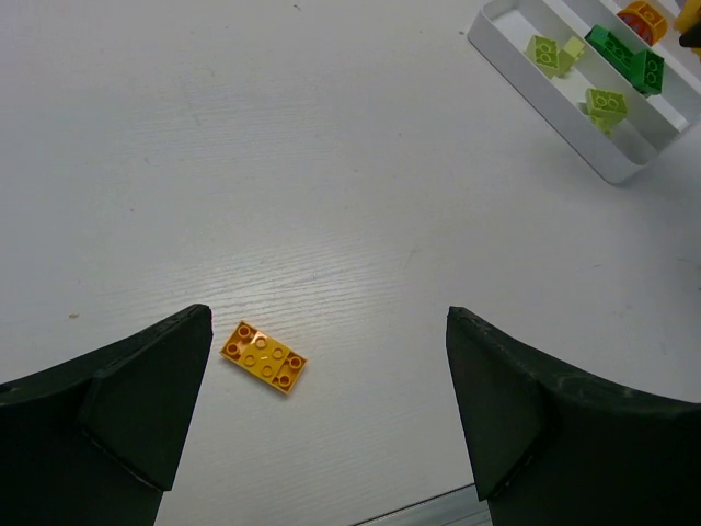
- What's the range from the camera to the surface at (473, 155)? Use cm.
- About 47.2cm.
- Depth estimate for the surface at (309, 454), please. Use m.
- Roughly 0.342m.
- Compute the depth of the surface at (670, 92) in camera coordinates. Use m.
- About 0.556m.
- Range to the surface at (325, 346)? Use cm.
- About 37.3cm.
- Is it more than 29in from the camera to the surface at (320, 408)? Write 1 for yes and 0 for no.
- 0
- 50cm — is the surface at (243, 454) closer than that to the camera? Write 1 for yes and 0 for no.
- 1
